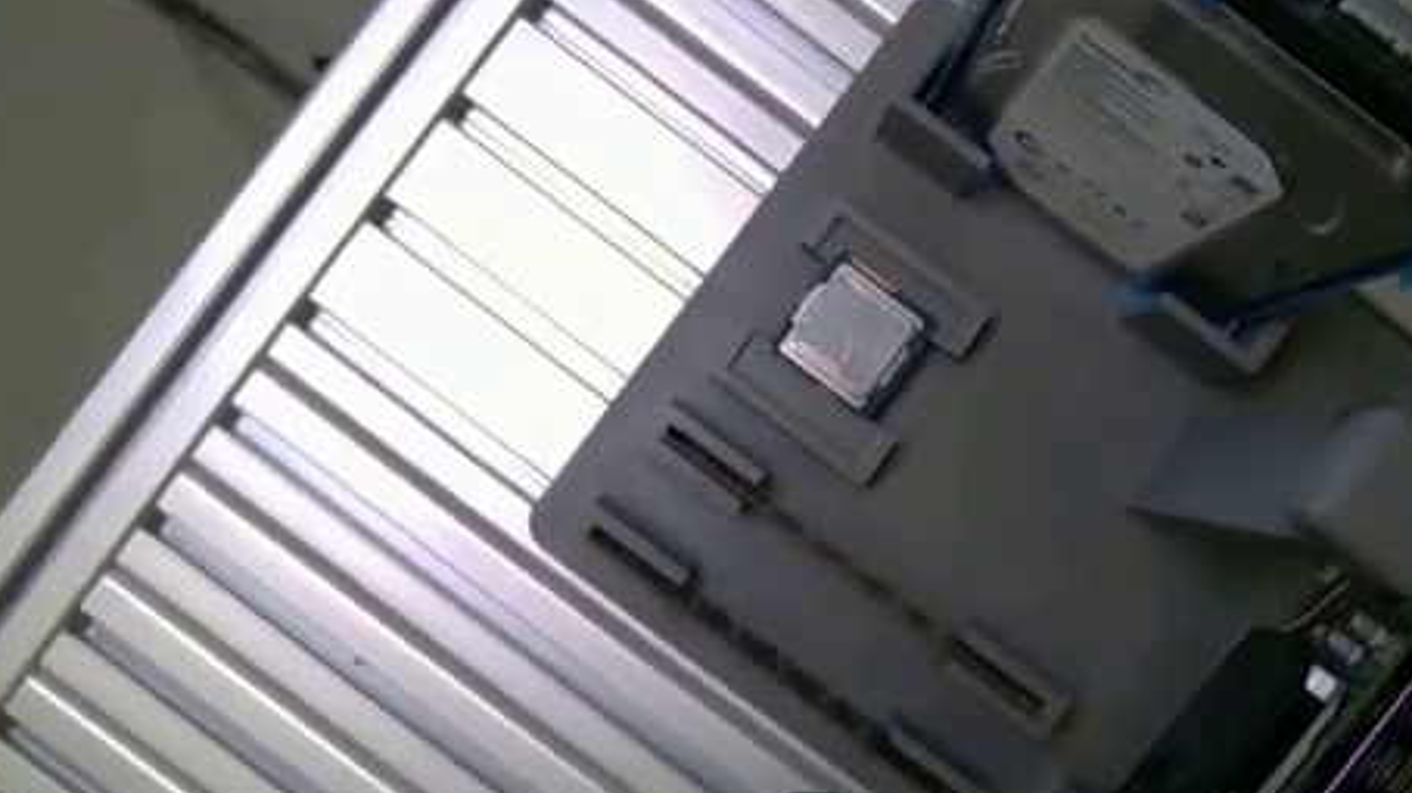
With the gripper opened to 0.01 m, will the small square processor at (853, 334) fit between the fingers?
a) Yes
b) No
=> b
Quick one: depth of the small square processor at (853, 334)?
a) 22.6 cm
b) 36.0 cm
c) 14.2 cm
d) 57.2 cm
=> b
